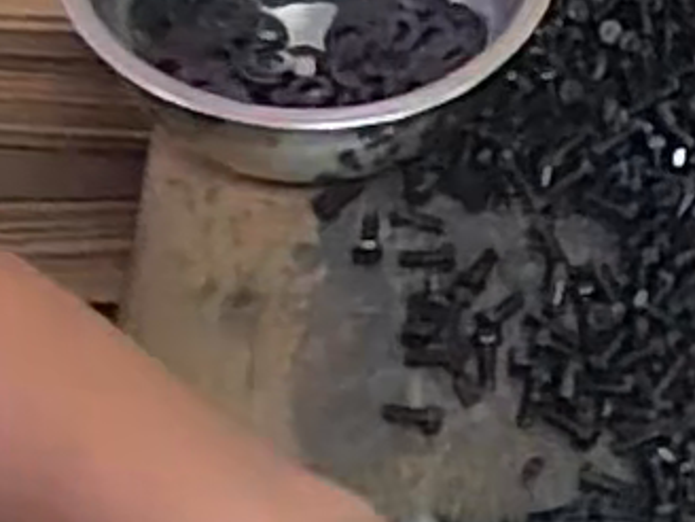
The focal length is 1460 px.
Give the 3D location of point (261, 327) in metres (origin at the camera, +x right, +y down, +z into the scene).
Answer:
(-0.029, 0.023, 0.510)

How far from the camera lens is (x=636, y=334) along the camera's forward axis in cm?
48.9

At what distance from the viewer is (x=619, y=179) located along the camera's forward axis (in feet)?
1.721

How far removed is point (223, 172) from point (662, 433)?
7.12 inches

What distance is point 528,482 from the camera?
477 mm

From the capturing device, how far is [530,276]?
1.681 feet

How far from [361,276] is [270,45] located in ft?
0.369

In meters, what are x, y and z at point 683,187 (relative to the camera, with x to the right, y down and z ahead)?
(0.123, -0.027, 0.525)

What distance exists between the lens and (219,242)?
529mm

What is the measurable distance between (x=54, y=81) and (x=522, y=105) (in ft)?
1.037

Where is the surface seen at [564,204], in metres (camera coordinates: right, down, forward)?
(0.079, -0.020, 0.525)

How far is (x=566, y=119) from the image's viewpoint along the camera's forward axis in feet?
1.750

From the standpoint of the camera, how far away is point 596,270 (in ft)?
1.669

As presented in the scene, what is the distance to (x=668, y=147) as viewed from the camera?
1.738ft

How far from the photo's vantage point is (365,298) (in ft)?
1.685

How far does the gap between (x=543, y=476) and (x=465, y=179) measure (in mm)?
116
